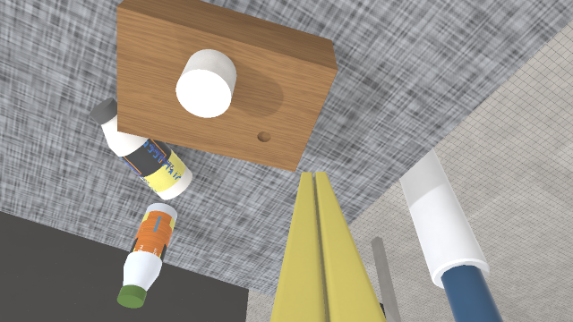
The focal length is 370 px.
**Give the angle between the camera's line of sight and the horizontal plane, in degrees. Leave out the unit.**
50

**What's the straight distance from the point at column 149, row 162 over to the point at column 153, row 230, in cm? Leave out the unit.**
12

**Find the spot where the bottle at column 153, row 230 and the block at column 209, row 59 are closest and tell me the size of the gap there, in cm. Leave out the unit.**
17

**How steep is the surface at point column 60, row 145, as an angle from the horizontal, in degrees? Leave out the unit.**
0

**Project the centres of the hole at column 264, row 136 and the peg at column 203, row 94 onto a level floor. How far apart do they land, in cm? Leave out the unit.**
8

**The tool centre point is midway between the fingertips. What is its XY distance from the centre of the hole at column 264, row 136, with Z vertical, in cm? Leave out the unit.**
12

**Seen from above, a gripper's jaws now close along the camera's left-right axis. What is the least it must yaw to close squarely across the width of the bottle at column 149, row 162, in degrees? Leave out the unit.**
28

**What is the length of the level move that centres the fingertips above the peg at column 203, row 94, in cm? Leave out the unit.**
9

